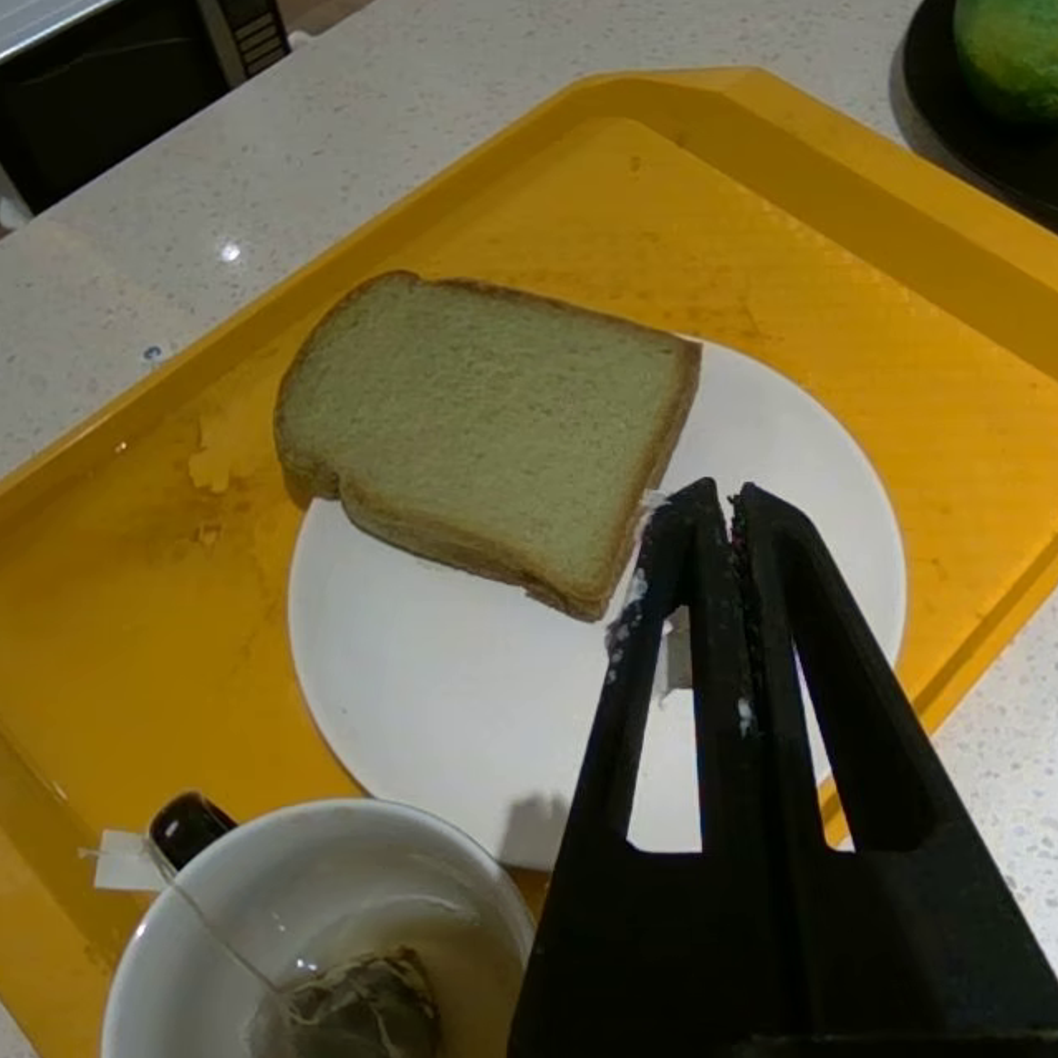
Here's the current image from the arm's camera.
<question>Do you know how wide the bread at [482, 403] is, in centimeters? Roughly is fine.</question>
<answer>Approximately 13 cm.</answer>
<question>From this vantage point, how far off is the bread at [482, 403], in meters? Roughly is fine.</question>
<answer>It's 0.38 m away.</answer>
